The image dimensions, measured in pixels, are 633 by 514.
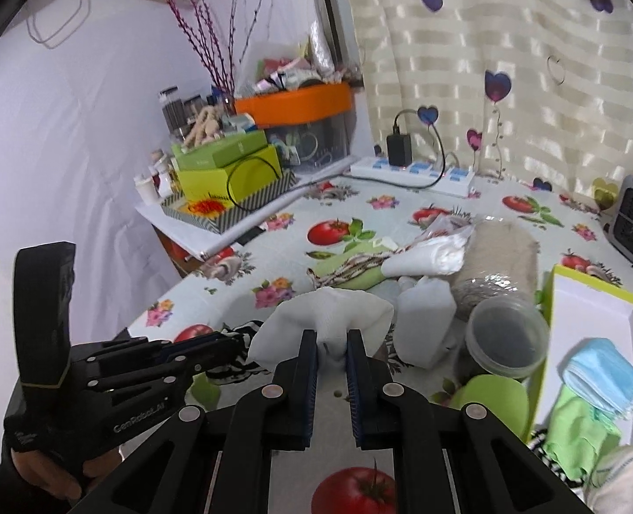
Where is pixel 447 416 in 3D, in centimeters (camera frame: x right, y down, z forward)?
(4.0, 4.8, 6.4)

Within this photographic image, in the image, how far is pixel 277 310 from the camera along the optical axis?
141 mm

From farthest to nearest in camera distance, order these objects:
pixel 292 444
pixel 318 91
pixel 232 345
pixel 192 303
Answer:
pixel 318 91 > pixel 192 303 > pixel 232 345 > pixel 292 444

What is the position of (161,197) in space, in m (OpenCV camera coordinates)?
(-0.557, -0.217, 0.838)

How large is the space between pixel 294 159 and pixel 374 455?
2.057 ft

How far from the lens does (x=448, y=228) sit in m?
0.296

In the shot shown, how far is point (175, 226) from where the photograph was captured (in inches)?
23.30

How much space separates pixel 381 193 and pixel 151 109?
0.953 metres

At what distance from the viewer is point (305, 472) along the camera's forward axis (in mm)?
158

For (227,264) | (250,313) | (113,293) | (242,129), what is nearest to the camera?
(250,313)

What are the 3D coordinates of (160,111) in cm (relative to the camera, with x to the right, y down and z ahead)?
(-62.1, -58.2, 82.7)

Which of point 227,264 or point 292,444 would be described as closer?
point 292,444

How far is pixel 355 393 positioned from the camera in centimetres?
8.0

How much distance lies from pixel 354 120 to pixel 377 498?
2.485ft

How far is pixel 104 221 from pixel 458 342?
3.834ft

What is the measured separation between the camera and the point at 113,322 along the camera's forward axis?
92.5cm

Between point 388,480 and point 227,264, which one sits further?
point 227,264

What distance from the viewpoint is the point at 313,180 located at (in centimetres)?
60.7

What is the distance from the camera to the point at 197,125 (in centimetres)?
78.2

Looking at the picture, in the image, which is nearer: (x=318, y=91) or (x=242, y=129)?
(x=318, y=91)

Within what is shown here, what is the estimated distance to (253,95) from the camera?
0.568 meters

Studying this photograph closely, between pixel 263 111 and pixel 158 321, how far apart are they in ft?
1.680

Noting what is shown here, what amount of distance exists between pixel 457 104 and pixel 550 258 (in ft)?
1.189
